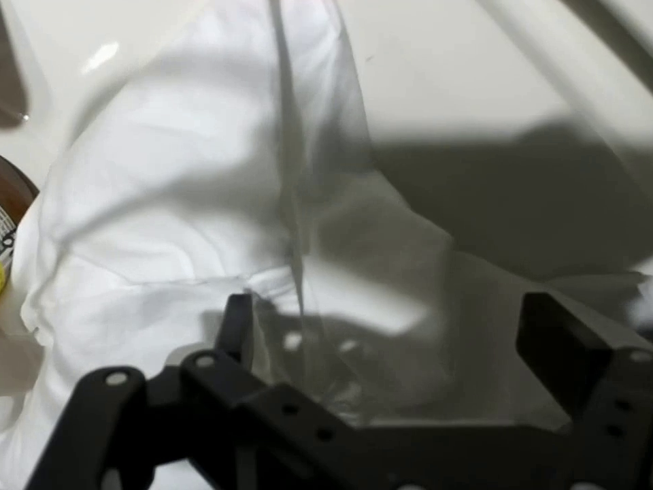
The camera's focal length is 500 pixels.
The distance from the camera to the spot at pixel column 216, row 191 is sixteen centimetres.
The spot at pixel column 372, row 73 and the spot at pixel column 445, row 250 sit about seven centimetres from each other.
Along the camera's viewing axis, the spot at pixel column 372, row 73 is eighteen centimetres out.
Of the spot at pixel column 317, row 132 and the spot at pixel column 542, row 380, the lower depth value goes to the spot at pixel column 542, row 380.
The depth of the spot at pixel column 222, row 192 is sixteen centimetres.
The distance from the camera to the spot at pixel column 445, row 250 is eighteen centimetres.
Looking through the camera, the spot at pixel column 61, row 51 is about eighteen centimetres away.
